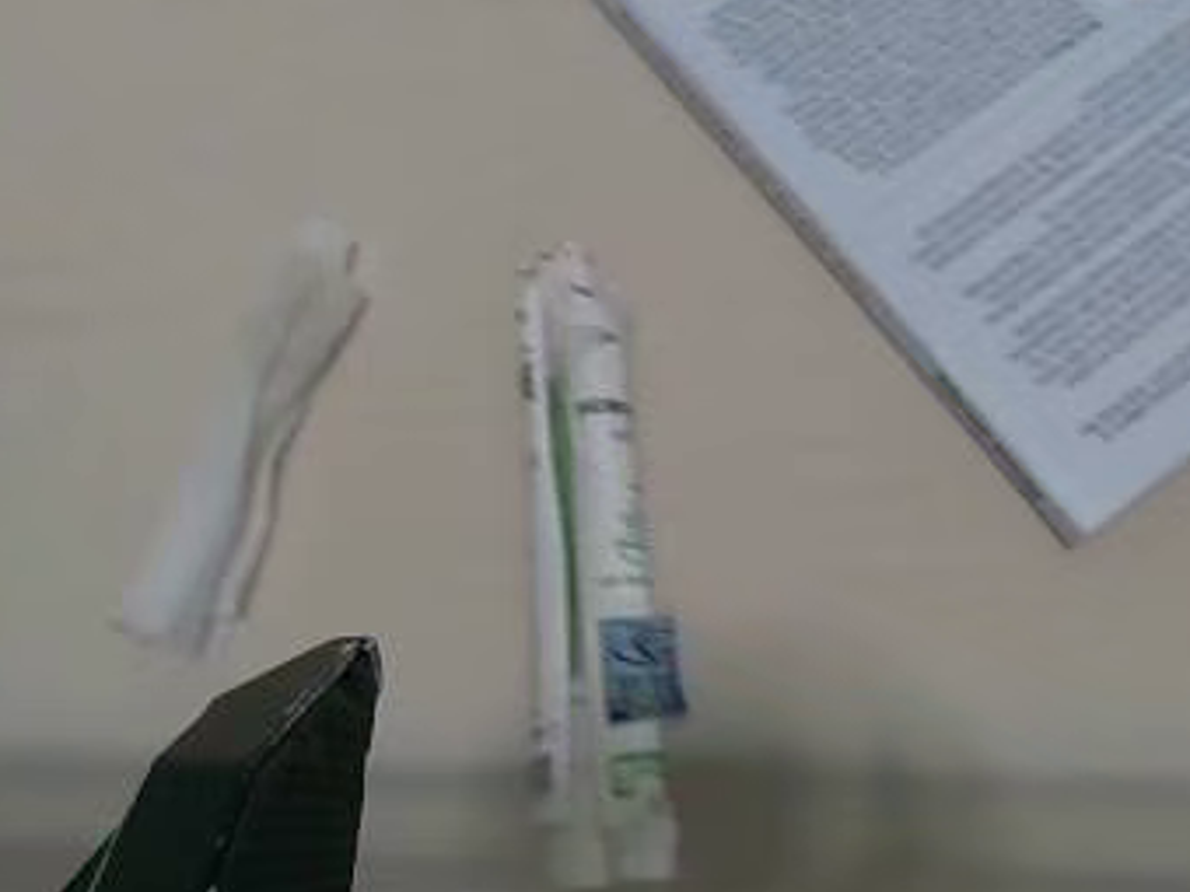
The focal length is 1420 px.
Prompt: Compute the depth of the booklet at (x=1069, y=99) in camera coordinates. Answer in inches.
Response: Around 14.3 inches

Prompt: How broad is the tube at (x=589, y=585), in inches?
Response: Around 1.1 inches

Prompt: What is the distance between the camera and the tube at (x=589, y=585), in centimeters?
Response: Around 33.4 centimeters

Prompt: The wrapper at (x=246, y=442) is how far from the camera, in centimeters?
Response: Around 35.6 centimeters

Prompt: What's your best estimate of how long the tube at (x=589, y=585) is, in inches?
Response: Around 6.0 inches

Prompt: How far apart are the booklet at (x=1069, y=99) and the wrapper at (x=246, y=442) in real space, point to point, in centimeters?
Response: Around 22.7 centimeters

